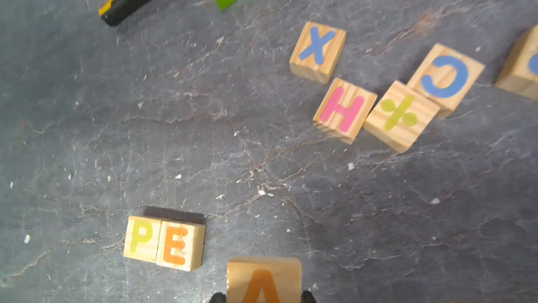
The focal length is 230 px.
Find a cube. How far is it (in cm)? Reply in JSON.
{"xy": [320, 44], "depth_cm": 15.6}
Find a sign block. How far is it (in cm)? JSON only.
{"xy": [403, 113], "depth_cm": 13.8}
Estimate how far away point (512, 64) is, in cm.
13.0
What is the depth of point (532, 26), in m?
0.140
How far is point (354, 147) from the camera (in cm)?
15.6
